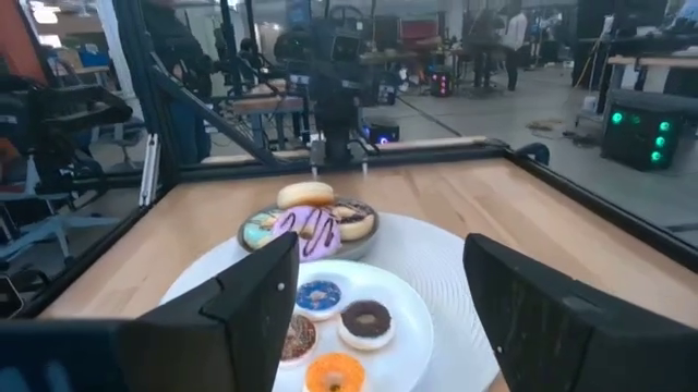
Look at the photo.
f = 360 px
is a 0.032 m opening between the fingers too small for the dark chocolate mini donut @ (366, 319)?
yes

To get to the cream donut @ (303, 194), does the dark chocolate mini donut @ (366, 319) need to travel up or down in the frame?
up

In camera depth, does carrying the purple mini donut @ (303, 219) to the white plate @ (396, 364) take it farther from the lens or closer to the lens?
closer

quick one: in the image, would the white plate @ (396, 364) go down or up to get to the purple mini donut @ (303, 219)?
up

